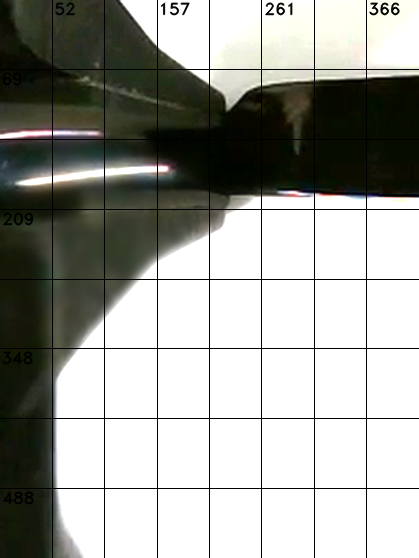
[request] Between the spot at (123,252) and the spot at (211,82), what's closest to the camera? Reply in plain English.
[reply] The spot at (123,252) is nearer.
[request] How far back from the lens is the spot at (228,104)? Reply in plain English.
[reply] It's about 14.2 centimetres away.
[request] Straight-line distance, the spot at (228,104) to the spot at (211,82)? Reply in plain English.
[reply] Looks like 0.5 centimetres.
